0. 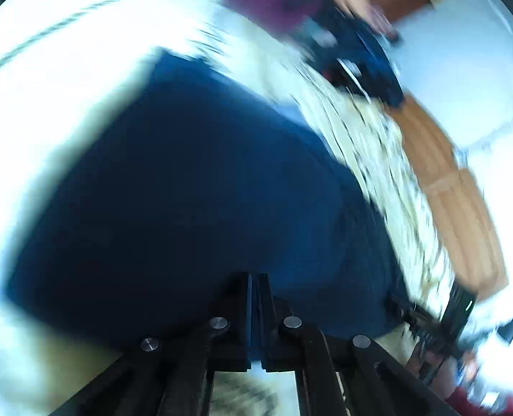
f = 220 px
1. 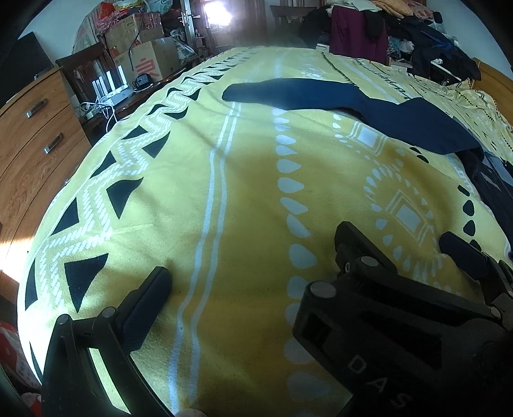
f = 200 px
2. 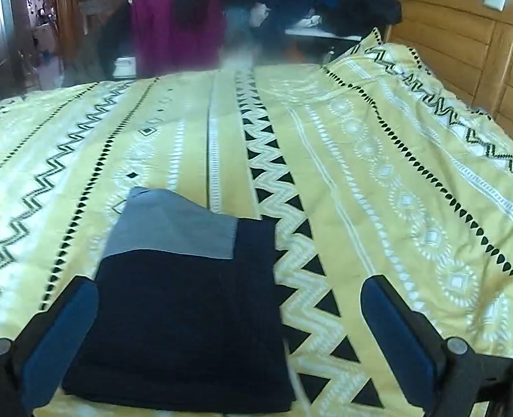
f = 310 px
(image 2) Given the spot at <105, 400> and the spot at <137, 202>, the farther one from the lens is the spot at <137, 202>.
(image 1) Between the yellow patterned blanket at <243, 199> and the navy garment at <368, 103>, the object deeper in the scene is the navy garment.
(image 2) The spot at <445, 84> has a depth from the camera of 89.6 cm.
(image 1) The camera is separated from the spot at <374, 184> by 13.1 cm.
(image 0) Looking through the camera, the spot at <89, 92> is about 11.4 cm away.
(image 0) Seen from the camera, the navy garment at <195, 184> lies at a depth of 14.7 cm.
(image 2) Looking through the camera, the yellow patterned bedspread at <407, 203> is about 54.8 cm away.
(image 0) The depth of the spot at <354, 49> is 109.9 cm.
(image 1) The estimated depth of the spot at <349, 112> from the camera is 21.6 cm.
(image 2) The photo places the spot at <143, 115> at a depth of 87.1 cm.
